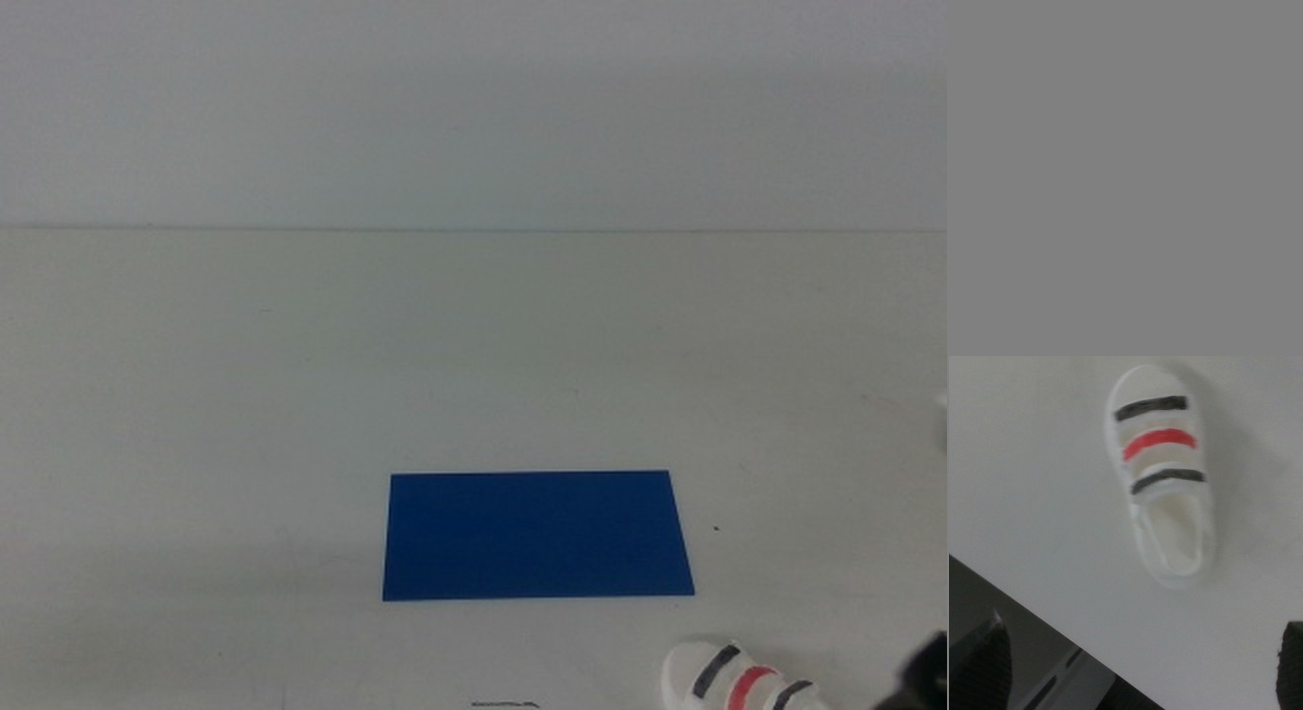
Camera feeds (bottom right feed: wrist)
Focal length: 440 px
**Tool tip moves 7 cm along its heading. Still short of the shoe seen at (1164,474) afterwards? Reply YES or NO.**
YES

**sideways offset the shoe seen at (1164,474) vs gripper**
I'd say 1.6 cm right.

